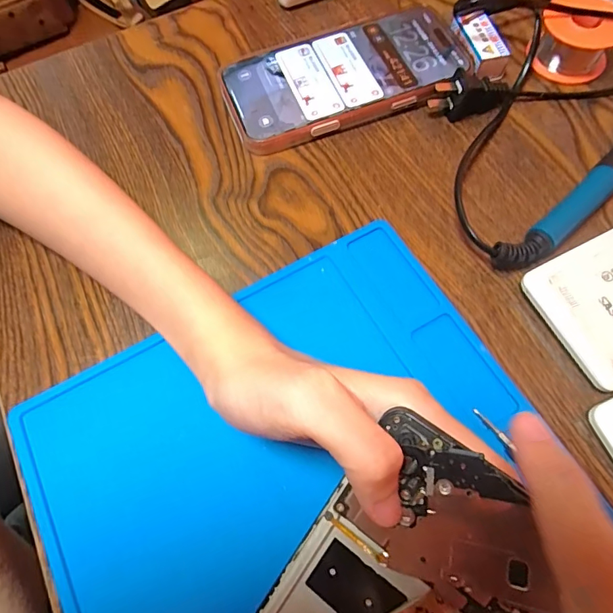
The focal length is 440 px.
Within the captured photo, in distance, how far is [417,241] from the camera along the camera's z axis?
26.2 centimetres

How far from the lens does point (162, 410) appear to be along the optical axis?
23.1 centimetres

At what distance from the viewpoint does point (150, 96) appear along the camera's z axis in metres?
0.319

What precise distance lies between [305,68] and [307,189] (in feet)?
0.308

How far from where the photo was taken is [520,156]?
286 millimetres

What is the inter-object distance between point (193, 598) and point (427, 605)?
10.6 cm

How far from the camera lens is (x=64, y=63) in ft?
1.098

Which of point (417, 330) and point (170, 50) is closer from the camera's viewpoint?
point (417, 330)

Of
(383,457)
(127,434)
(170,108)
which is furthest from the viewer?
(170,108)

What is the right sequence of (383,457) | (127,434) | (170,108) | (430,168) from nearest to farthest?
1. (383,457)
2. (127,434)
3. (430,168)
4. (170,108)

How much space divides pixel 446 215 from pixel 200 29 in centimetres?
24.6

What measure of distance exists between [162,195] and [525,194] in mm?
228

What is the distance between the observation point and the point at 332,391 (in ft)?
0.467

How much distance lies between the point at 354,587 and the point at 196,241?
19.7 centimetres

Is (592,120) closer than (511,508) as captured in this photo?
No

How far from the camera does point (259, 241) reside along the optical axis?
26.5 cm

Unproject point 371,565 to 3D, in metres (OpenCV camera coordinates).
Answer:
(0.023, 0.091, 0.156)

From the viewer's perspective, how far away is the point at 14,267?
26.4cm

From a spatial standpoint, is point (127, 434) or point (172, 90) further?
point (172, 90)

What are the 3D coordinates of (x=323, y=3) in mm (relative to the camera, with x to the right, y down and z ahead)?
(13, -241, 352)

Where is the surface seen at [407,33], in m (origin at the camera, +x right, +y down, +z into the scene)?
(0.071, -0.193, 0.313)

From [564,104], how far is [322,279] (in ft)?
0.699

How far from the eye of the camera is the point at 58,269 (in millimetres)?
262
